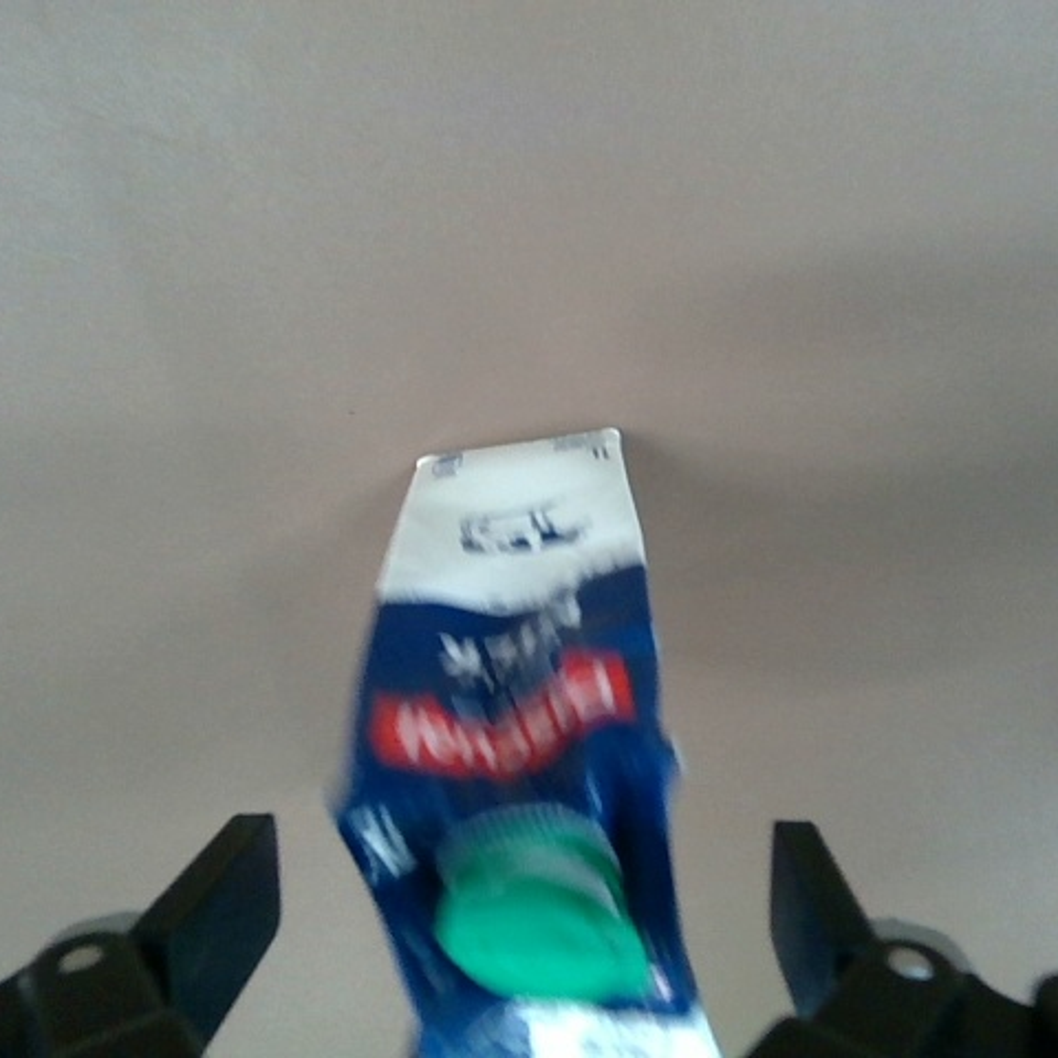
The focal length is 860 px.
Width-wise, the round green cap at (532, 920) comes in at 3.2cm.
The depth at the round green cap at (532, 920) is 14.6cm.
